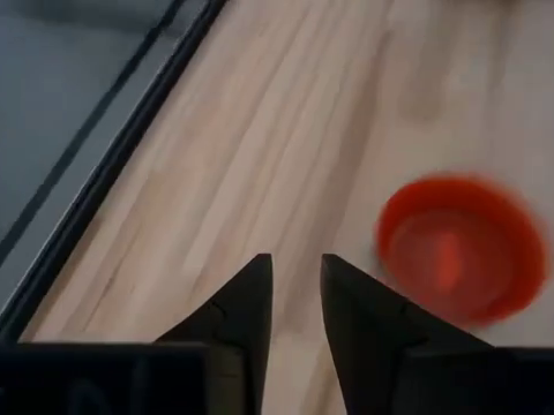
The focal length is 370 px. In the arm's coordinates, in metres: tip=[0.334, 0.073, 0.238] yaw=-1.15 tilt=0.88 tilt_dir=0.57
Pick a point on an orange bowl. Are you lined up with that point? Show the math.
Orange bowl: at (458, 240)
Where the gripper would land if lowered straight down: (333, 371)
Offset right in the picture ≈ 0.114 m
Offset up in the picture ≈ 0.095 m
Picture right, in the arm's axes = (cos(yaw), sin(yaw)) = (cos(-1.15), sin(-1.15)) = (0.408, -0.913)
Picture up, in the arm's axes = (-sin(yaw), cos(yaw)) = (0.913, 0.408)
Move = offset right × picture right + offset up × picture up = 0.114 × (0.408, -0.913) + 0.095 × (0.913, 0.408) = (0.133, -0.065) m
New position = tip + move = (0.334, 0.073) + (0.133, -0.065) = (0.467, 0.008) m
Distance to move = √(0.133² + (-0.065)²) = 0.148 m
Lined up (within 0.02 m)? 0.148 ≥ 0.02, so no
